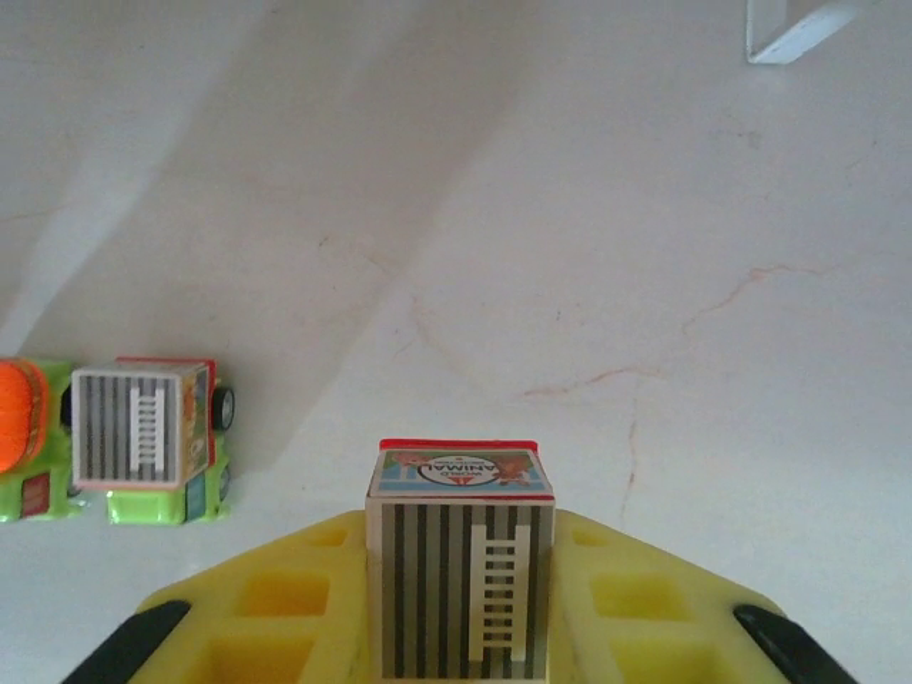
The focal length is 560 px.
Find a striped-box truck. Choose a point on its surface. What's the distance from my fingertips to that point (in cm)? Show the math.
Where the fingertips would meet: pixel (461, 542), depth ≈ 9.4 cm
Striped-box truck: pixel (459, 549), depth ≈ 7.7 cm
Forward = object depth - fingertip depth = 7.7 - 9.4 = -1.7 cm
Right of the fingertips ≈ 0.0 cm
Down from the fingertips ≈ -0.5 cm
Straight-line distance = √(forward² + right² + down²) = √((-1.7)² + 0.0² + (-0.5)²) = 1.8 cm
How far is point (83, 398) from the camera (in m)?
0.13
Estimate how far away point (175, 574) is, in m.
0.17
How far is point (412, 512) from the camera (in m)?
0.08
